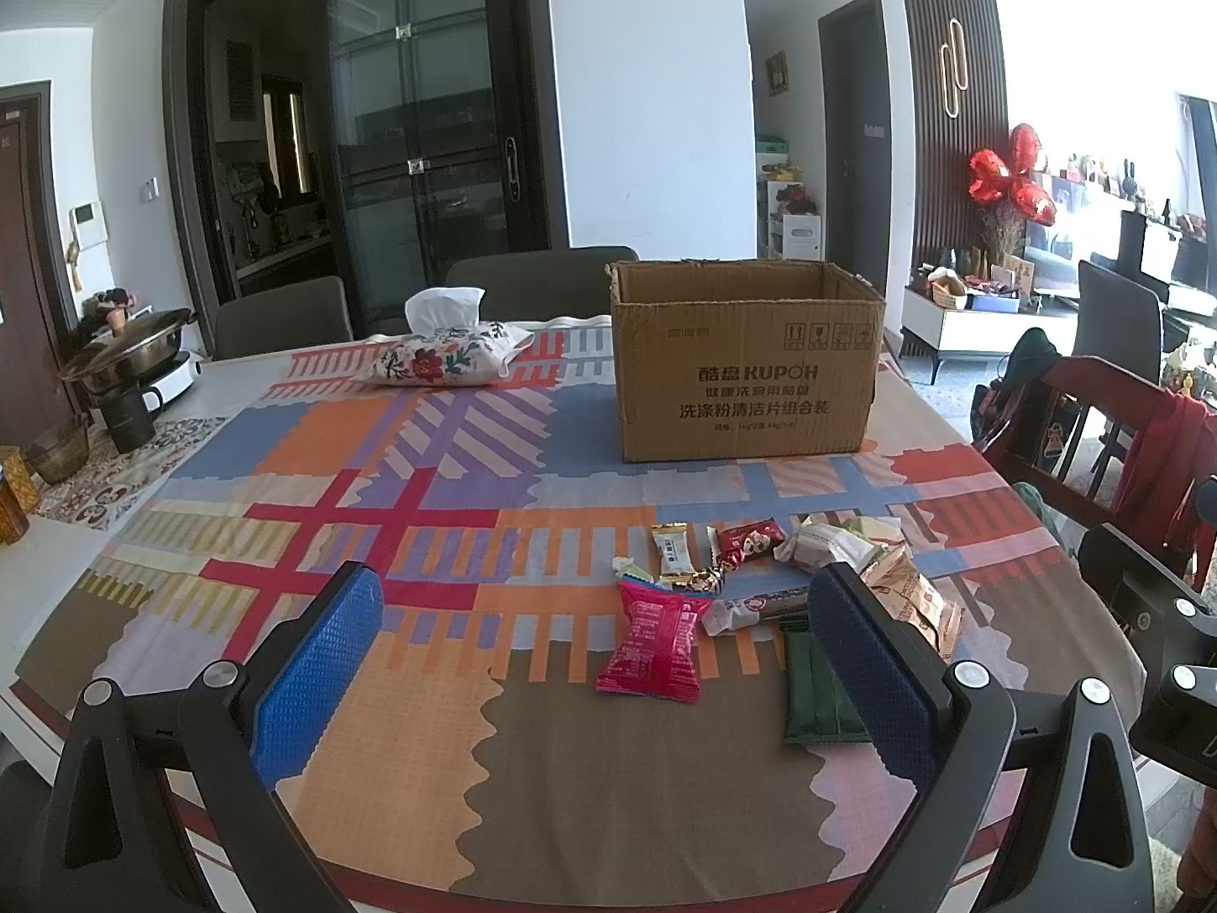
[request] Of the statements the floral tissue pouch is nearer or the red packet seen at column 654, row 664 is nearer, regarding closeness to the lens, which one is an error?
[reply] the floral tissue pouch is nearer
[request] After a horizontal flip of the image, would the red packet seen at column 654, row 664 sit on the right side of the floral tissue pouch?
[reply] no
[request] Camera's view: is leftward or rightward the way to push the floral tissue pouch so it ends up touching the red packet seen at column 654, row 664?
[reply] rightward
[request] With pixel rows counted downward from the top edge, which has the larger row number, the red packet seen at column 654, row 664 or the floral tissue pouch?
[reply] the red packet
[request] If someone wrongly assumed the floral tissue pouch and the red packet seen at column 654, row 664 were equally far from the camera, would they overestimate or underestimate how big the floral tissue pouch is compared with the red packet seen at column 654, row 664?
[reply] underestimate
